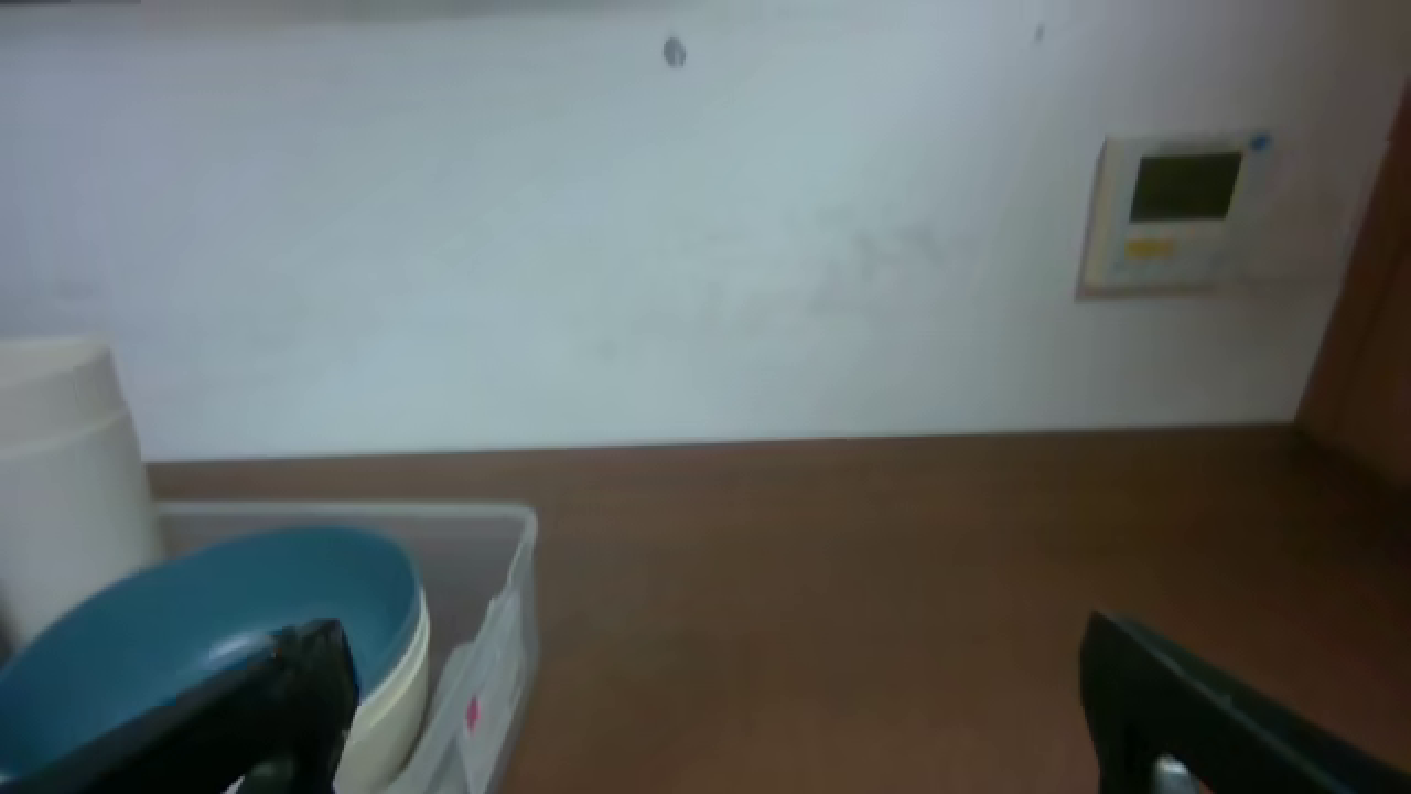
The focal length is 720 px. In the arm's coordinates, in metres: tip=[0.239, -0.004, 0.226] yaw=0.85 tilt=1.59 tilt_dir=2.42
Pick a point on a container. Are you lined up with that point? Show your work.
Container: at (80, 539)
Spot straight below the gripper: below the picture
Gap right in the picture ≈ -0.304 m
Gap up in the picture ≈ 0.208 m
Picture right, in the arm's axes = (cos(yaw), sin(yaw)) = (cos(0.85), sin(0.85)) = (0.660, 0.751)
Picture up, in the arm's axes = (-sin(yaw), cos(yaw)) = (-0.751, 0.660)
Move = gap right · picture right + gap up · picture up = -0.304 · (0.660, 0.751) + 0.208 · (-0.751, 0.660) = (-0.357, -0.091) m
New position = tip + move = (0.239, -0.004) + (-0.357, -0.091) = (-0.118, -0.095) m
Distance to move = √((-0.357)² + (-0.091)²) = 0.368 m
Lined up (within 0.02 m)? 0.368 ≥ 0.02, so no
